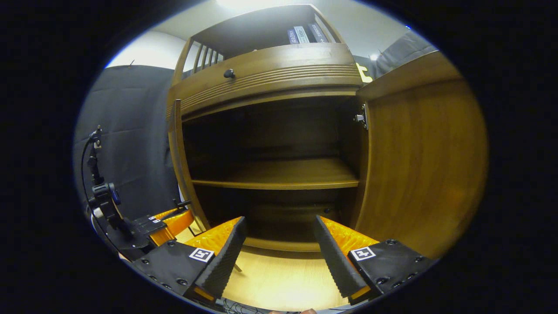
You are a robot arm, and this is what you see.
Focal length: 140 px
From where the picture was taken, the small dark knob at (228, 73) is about 15.3cm away.
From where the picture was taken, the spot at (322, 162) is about 31.1cm away.
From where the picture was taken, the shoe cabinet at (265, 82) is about 15.7cm away.
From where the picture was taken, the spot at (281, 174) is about 25.9cm away.
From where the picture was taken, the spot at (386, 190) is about 10.4cm away.
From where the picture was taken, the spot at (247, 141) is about 42.8cm away.
